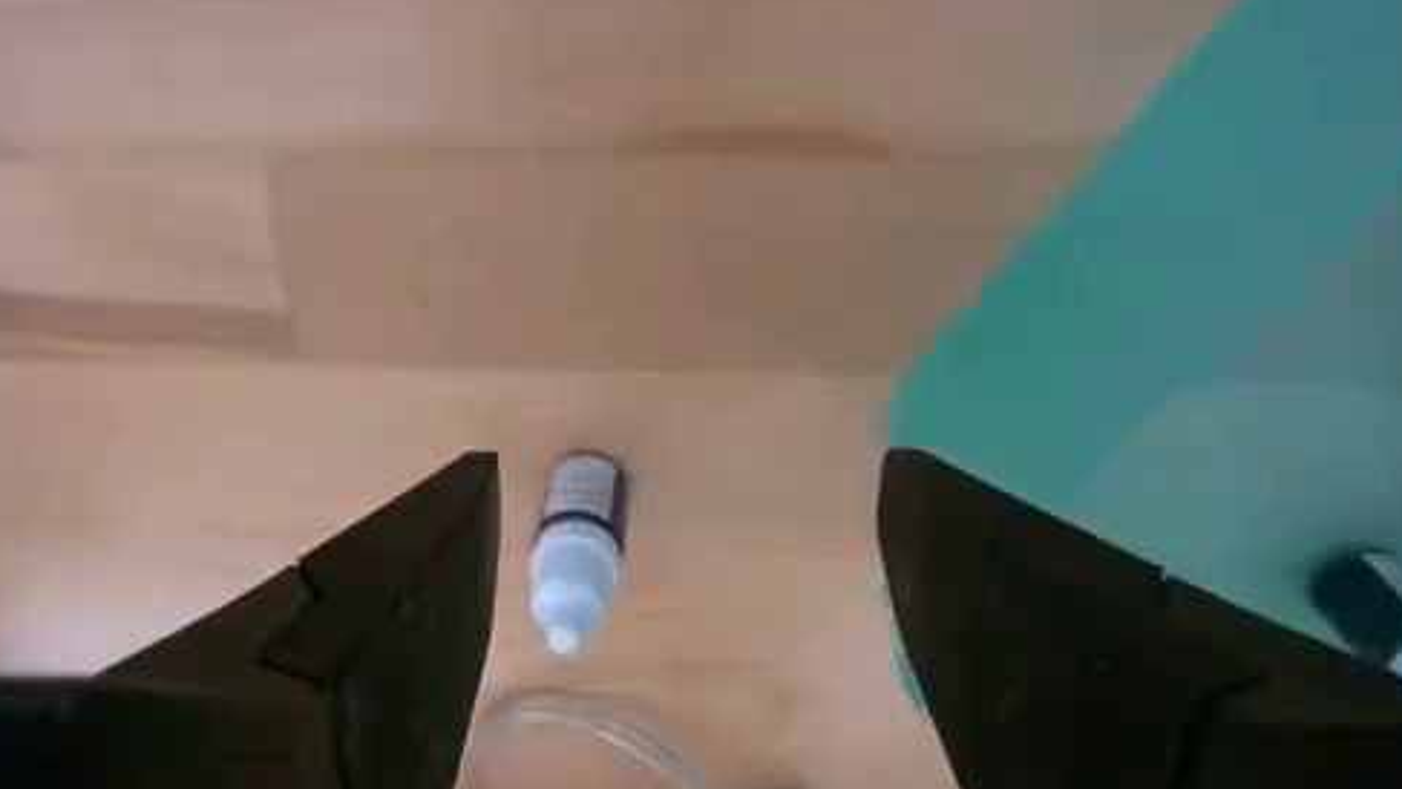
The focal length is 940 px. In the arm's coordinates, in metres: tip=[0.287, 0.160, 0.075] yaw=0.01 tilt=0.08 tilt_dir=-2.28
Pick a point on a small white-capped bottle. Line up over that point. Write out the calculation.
Small white-capped bottle: pixel (577, 562)
Where the gripper would land: (650, 255)
Offset right in the image ~ -0.013 m
Offset up in the image ~ -0.050 m
Image right, in the arm's axes = (cos(yaw), sin(yaw)) = (cos(0.01), sin(0.01)) = (1.000, 0.010)
Image up, in the arm's axes = (-sin(yaw), cos(yaw)) = (-0.010, 1.000)
Move = offset right * image right + offset up * image up = -0.013 * (1.000, 0.010) + (-0.050) * (-0.010, 1.000) = (-0.012, -0.050) m
Target = tip + move = (0.287, 0.160) + (-0.012, -0.050) = (0.275, 0.110) m
Distance to move = sqrt((-0.012)**2 + (-0.050)**2) = 0.051 m
Lined up before the move (within 0.02 m)? 0.051 >= 0.02, so no
